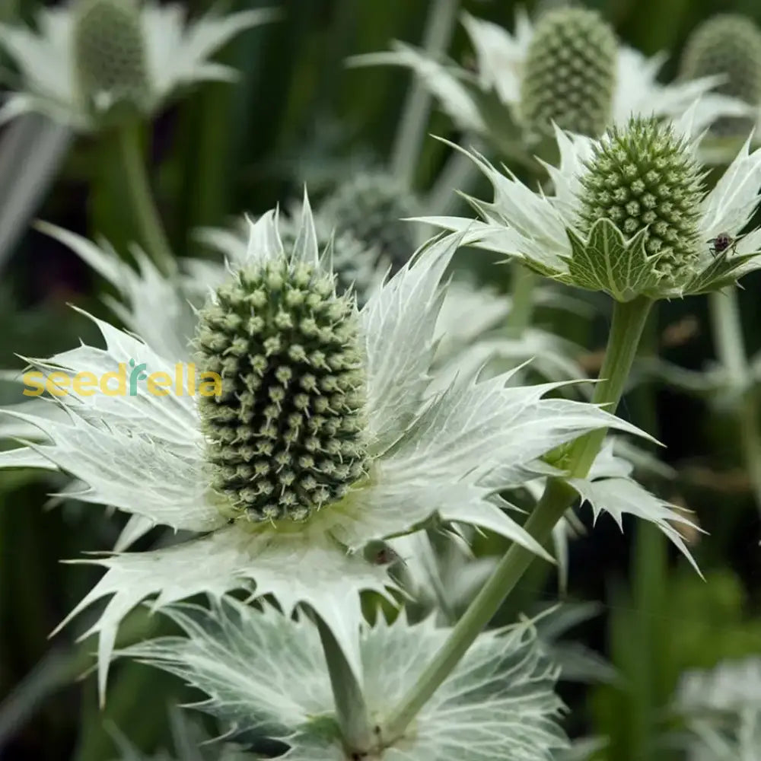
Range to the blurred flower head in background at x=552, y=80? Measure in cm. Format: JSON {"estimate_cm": 28.7}
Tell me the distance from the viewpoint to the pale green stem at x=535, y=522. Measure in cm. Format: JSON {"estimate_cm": 19.9}
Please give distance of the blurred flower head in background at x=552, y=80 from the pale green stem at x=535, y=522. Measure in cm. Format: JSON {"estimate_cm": 11.7}
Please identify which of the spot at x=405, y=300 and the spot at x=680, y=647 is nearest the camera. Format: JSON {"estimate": "spot at x=405, y=300"}
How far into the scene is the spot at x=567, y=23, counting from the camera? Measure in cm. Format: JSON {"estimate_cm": 29.3}
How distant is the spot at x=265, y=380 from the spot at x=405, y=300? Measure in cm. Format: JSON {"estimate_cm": 2.2}
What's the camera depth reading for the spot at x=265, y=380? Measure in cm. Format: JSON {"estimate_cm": 20.0}
